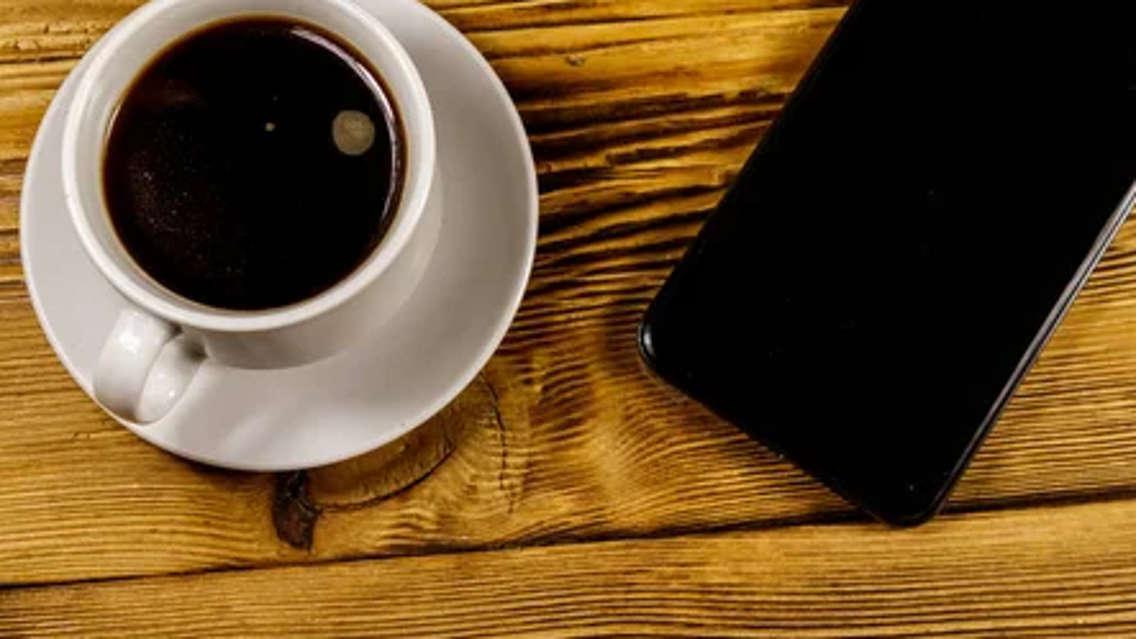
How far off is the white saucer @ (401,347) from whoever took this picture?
Roughly 54.7cm.

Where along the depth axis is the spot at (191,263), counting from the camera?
Roughly 51.6cm.

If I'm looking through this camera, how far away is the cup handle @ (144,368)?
Roughly 48.9cm.

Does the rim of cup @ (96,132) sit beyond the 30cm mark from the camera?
Yes.

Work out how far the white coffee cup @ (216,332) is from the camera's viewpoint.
Roughly 49.3cm.

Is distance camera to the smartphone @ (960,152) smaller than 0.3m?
No.

